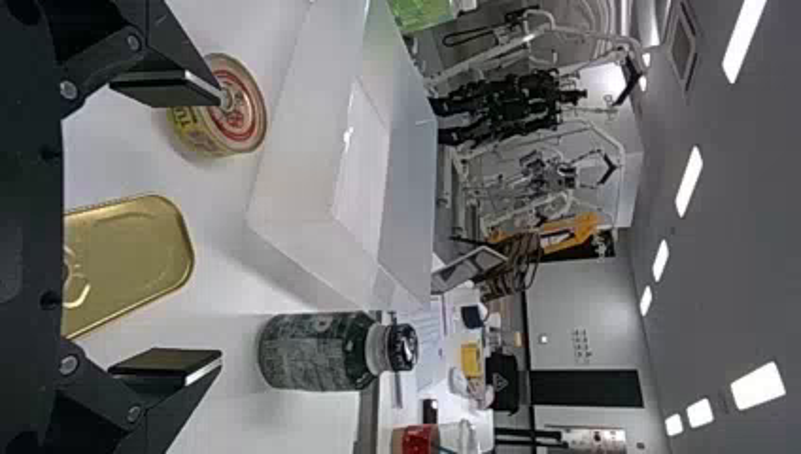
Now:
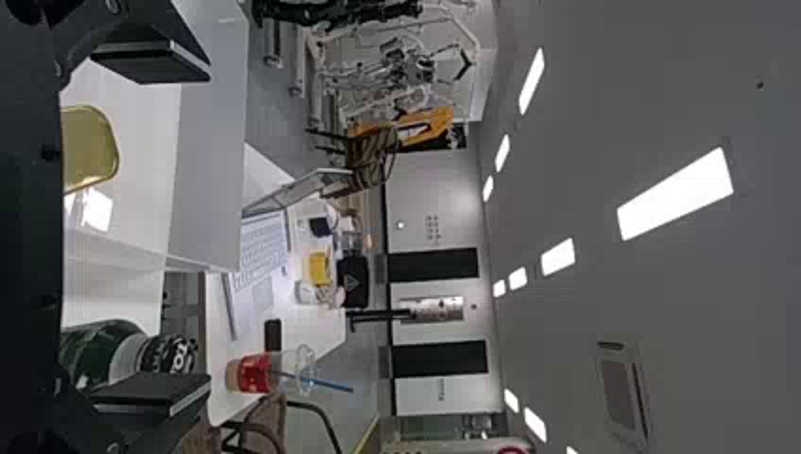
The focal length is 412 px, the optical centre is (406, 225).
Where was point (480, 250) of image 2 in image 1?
[643, 374]
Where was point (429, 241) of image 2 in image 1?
[578, 359]
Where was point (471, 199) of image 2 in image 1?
[626, 313]
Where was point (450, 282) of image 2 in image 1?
[607, 411]
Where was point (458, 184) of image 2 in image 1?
[609, 296]
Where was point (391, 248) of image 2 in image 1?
[534, 365]
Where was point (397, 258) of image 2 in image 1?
[541, 376]
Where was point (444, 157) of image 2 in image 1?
[591, 267]
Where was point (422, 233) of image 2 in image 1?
[569, 349]
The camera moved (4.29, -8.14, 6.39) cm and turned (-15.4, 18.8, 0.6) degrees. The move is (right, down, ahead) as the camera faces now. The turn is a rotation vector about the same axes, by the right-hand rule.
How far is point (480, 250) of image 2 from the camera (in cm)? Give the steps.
Match in image 1: (643, 374)
Lens distortion: small
Corrected for the turn = (643, 374) rotated by (15.4, -18.8, -0.6) degrees = (480, 245)
Shift in y = 245 - 250 = -5 px, too small to triangulate
Depth: about 847.4 cm
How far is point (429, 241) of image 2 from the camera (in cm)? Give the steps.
Match in image 1: (578, 359)
Lens distortion: small
Corrected for the turn = (578, 359) rotated by (15.4, -18.8, -0.6) degrees = (430, 237)
Shift in y = 237 - 241 = -4 px, too small to triangulate
Depth: about 849.0 cm
